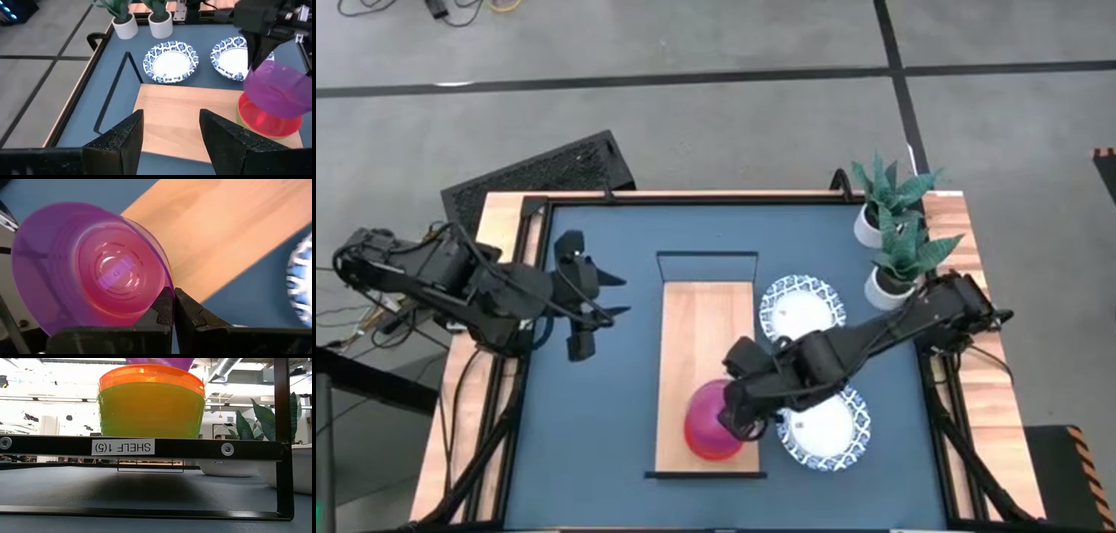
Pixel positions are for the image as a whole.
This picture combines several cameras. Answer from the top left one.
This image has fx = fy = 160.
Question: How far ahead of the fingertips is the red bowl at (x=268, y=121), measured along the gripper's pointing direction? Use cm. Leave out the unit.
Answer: 20.5

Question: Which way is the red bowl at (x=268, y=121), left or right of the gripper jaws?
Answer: right

